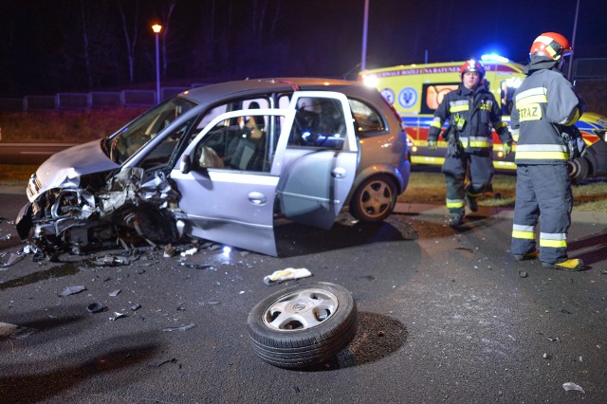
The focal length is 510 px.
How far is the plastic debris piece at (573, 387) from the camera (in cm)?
286.3
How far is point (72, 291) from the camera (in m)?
4.43
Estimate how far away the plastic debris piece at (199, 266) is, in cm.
504.7
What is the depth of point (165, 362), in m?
3.24
